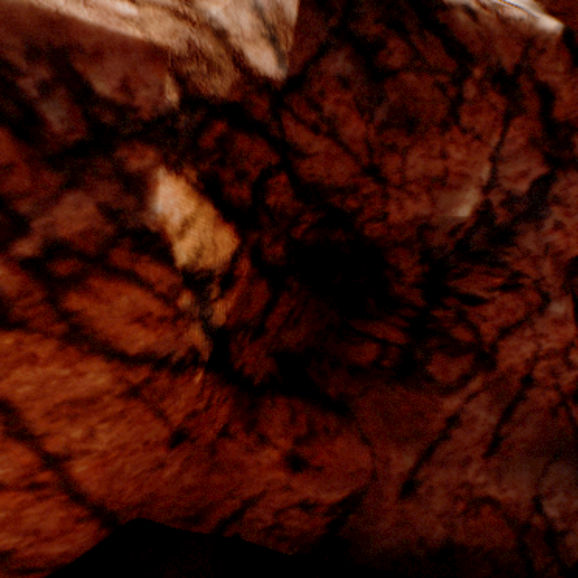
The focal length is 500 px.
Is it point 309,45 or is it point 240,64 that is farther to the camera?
point 309,45

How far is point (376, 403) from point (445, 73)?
10.7 ft

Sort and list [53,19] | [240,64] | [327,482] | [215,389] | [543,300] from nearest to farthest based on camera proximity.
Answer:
[53,19], [240,64], [215,389], [327,482], [543,300]

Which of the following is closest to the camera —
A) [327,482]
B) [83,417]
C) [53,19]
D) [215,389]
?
[53,19]

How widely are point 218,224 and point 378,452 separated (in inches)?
105

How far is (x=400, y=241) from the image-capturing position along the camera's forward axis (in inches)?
195

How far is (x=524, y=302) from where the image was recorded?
517cm

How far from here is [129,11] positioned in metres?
3.05

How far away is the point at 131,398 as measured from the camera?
11.3 ft

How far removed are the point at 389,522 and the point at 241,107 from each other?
3947 millimetres

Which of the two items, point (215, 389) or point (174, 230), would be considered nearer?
point (174, 230)

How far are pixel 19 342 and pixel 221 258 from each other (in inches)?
58.6

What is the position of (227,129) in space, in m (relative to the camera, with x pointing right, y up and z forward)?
(-0.47, 1.18, 3.60)

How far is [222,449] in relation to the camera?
14.3 feet

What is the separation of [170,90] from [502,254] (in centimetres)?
364

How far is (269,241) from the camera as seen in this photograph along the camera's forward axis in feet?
13.7

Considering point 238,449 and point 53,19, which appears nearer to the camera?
point 53,19

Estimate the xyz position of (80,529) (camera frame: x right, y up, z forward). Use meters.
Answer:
(-1.65, -1.88, 3.77)

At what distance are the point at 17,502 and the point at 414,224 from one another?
404cm

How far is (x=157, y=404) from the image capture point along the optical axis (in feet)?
11.9

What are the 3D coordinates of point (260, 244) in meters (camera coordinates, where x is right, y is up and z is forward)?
(-0.25, 0.37, 4.06)

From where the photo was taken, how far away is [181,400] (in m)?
3.78

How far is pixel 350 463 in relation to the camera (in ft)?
15.4
